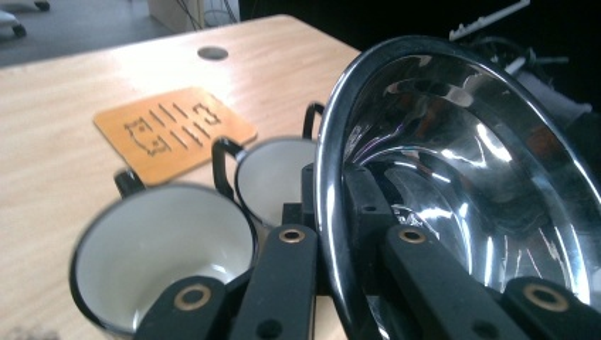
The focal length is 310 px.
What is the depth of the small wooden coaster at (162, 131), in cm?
37.9
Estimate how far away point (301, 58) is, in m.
0.54
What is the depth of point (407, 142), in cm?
18.6
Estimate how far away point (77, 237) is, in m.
0.25
